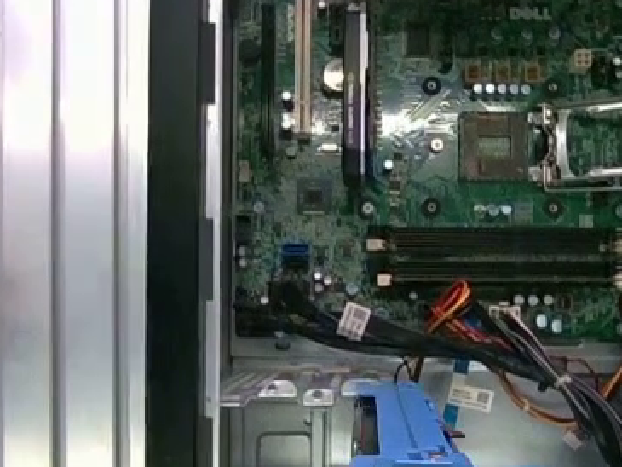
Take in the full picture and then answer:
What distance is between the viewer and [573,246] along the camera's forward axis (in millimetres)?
395

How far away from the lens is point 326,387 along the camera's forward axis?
0.913 feet

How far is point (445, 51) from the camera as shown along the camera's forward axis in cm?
41.8

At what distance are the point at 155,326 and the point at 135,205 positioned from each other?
7.92 inches

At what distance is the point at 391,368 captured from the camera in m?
0.400

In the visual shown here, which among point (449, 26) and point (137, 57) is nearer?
point (449, 26)

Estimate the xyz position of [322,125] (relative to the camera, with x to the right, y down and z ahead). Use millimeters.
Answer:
(8, -65, 419)

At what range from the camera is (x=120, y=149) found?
448 mm

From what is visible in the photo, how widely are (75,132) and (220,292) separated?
0.235m

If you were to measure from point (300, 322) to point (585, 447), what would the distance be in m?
0.204

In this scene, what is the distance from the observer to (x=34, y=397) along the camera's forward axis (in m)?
0.433

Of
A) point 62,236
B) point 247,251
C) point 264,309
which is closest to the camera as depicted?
point 264,309

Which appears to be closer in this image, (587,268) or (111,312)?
(587,268)

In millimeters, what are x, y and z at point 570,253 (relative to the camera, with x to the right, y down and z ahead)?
(155, 11, 395)

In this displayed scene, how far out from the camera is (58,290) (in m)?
0.439

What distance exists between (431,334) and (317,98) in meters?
0.167

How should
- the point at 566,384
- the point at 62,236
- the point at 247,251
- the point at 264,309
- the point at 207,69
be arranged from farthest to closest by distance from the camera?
the point at 62,236
the point at 247,251
the point at 264,309
the point at 566,384
the point at 207,69

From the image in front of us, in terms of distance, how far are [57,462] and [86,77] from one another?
0.245 m

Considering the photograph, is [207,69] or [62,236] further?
[62,236]

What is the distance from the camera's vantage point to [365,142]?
350mm

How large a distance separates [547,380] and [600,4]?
23.8 cm

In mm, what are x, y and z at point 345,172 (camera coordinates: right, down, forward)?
(18, -31, 351)

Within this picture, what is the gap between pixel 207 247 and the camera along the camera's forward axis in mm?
263
